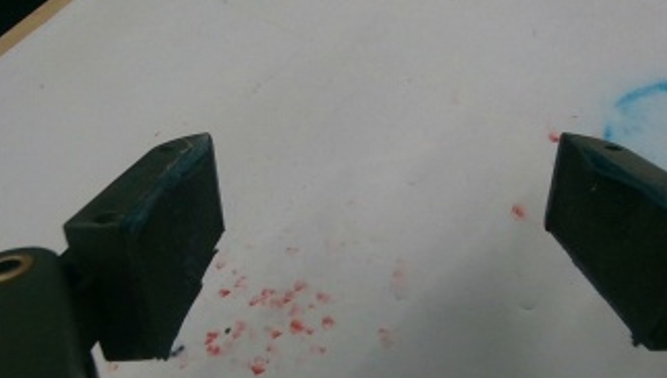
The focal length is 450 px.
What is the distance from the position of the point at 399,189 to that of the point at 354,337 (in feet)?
0.169

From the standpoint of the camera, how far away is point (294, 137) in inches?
7.27

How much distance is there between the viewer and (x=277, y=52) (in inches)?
8.67

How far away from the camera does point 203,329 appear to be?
15.2 centimetres

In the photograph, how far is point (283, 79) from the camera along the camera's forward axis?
0.680 feet

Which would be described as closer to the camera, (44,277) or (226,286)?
(44,277)

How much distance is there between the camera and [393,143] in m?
0.164

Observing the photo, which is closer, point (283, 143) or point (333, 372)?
point (333, 372)

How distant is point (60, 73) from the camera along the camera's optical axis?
0.959 ft

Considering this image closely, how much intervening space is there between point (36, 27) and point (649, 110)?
1.311 ft

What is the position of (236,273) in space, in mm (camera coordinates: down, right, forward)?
(30, -34, 159)

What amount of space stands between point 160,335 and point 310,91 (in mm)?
137

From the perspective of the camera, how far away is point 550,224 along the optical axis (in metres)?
0.102

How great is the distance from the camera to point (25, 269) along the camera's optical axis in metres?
0.070

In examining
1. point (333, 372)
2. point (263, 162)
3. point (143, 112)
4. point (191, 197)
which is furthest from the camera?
point (143, 112)

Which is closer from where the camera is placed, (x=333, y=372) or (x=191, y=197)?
(x=191, y=197)

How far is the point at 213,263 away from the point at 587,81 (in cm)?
14.6

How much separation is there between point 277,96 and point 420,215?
3.68 inches

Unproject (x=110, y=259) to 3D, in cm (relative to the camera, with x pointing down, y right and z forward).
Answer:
(1.1, -3.5, 7.2)

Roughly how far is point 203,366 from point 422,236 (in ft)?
0.265

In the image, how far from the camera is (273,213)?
0.549 ft

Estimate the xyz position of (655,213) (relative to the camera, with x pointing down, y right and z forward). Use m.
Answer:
(0.004, 0.054, 0.072)

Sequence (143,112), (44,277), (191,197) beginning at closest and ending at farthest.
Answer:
1. (44,277)
2. (191,197)
3. (143,112)
